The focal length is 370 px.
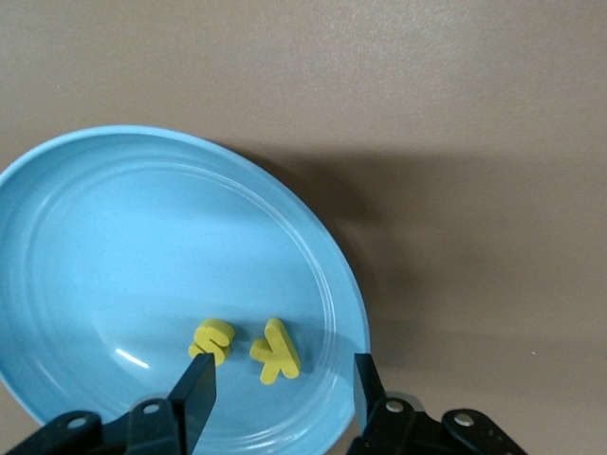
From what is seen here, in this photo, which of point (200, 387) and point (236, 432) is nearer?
point (200, 387)

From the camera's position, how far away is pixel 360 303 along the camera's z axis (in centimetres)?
15.3

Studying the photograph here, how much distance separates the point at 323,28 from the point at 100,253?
151 mm

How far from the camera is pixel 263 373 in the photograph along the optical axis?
0.190 metres

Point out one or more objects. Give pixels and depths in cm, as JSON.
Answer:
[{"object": "blue plate", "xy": [84, 246], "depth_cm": 18.6}]

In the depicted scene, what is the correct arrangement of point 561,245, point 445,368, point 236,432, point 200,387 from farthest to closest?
point 236,432 > point 445,368 > point 561,245 > point 200,387

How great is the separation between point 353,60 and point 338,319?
112mm

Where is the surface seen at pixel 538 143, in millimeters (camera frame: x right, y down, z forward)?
(94, -36, 148)

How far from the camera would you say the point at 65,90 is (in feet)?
0.547

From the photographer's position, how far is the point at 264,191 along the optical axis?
0.154m

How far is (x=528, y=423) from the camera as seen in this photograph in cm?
19.2

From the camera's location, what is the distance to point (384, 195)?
0.163m

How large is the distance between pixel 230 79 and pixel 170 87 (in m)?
0.028

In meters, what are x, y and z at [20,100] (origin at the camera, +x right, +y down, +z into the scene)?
(-0.134, -0.062, 0.171)

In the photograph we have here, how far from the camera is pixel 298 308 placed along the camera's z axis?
0.591 ft

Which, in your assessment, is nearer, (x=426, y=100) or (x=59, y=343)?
(x=426, y=100)

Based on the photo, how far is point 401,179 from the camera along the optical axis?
0.159 m

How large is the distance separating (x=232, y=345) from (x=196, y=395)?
62 millimetres
